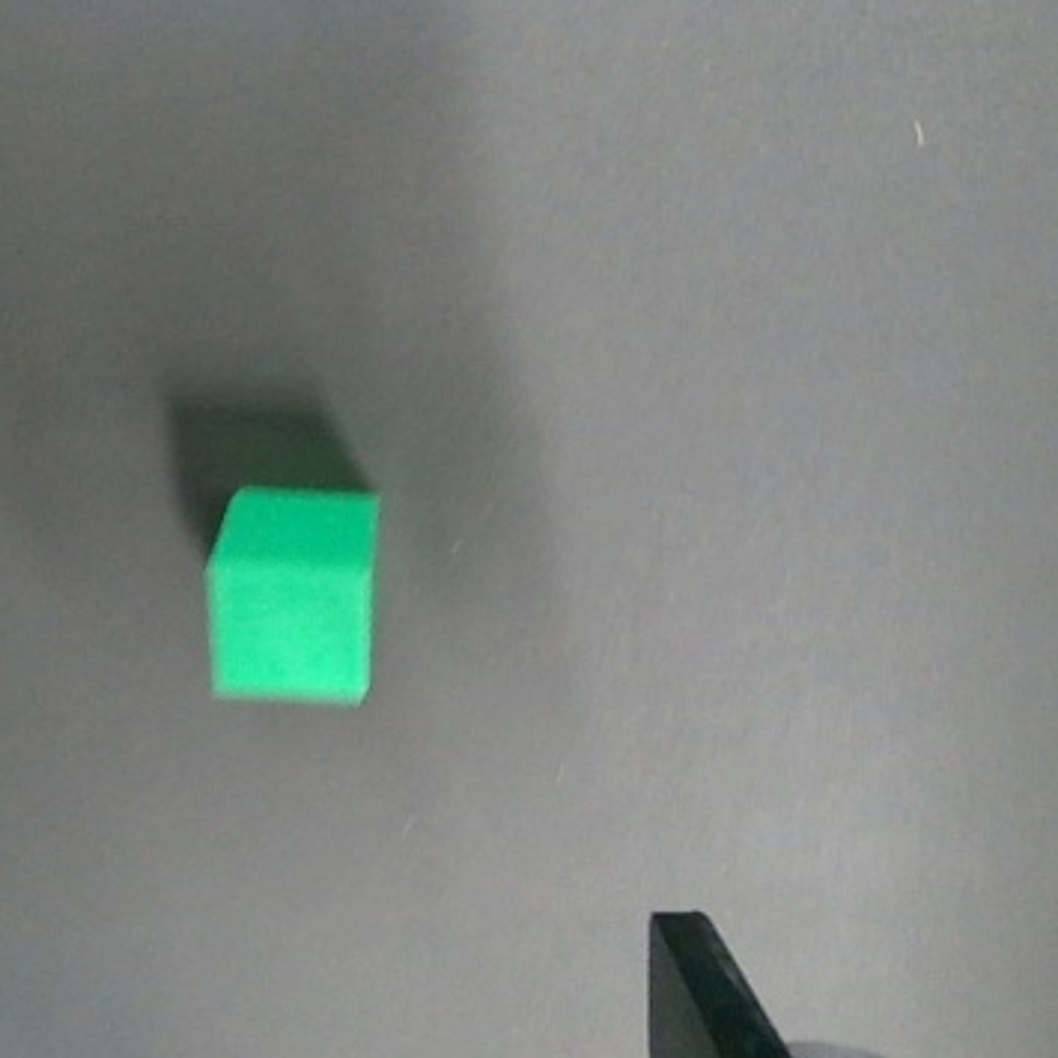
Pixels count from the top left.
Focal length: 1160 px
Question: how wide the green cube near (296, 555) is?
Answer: 3.6 cm.

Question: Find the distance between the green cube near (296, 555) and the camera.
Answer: 25.2 cm.

